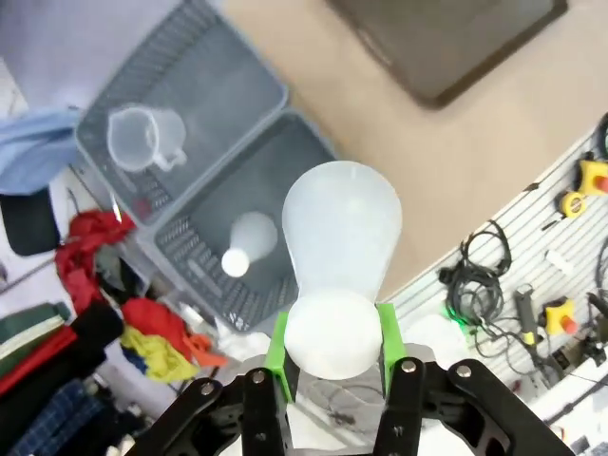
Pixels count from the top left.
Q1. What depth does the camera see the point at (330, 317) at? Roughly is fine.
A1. I'd estimate 12 cm.

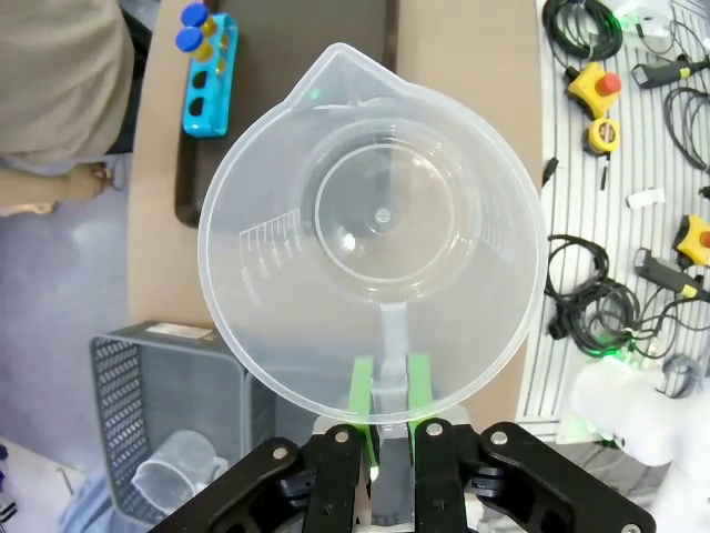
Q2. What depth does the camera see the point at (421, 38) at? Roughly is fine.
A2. I'd estimate 50 cm.

